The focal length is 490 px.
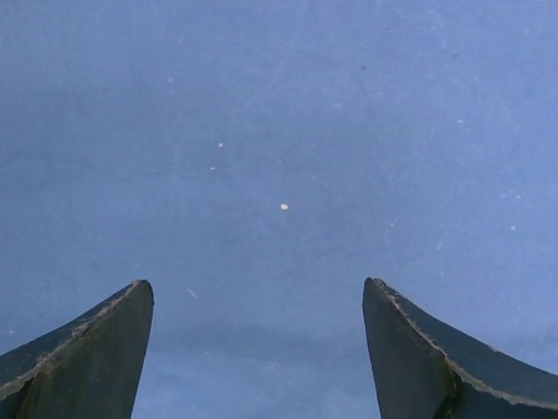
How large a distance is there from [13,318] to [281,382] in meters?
0.151

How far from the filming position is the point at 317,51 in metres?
0.258

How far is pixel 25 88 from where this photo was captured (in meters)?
0.230

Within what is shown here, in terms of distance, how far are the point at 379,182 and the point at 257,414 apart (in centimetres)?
15.6

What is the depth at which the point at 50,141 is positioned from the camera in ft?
0.774

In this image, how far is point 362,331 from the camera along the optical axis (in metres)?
0.293

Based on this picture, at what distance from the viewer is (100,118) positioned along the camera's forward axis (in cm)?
23.9

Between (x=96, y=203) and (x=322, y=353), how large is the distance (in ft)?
0.509

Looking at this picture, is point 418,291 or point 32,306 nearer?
point 32,306

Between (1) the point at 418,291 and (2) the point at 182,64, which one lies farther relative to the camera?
(1) the point at 418,291

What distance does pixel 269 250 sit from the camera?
27.0cm

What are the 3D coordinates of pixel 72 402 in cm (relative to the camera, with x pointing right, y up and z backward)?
(-3.8, -3.6, -9.0)

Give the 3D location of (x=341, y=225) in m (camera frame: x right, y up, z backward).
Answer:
(0.036, -0.009, -0.278)

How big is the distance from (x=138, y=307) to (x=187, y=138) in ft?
0.438

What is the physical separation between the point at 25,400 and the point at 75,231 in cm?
18.4

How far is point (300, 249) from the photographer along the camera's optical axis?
0.900 feet

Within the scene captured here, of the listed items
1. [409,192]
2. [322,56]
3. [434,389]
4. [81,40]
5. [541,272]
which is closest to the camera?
[434,389]

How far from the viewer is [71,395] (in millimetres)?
89

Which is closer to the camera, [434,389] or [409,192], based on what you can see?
[434,389]

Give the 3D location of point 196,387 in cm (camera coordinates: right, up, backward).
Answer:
(-4.7, -10.2, -27.8)

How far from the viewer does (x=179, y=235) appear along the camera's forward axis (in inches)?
10.13

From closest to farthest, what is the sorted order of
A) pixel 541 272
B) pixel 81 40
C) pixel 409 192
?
pixel 81 40
pixel 409 192
pixel 541 272

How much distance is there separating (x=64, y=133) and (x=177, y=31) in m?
0.075
